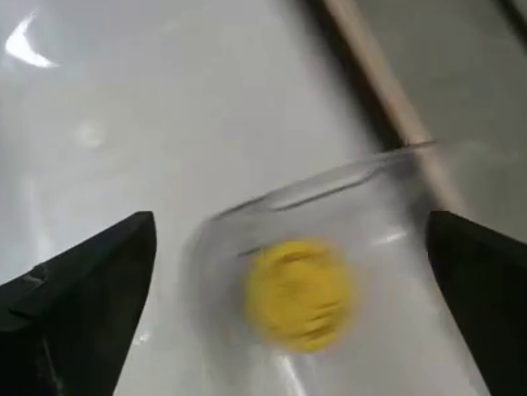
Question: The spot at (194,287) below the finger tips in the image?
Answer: Yep.

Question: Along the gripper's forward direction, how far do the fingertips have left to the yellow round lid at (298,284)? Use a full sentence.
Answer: The yellow round lid at (298,284) lies ahead of the gripper tips, along the gripper axis, by 6.8 centimeters.

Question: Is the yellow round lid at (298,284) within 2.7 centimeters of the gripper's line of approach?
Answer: nope

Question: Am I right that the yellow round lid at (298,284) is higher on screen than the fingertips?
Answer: Nope.

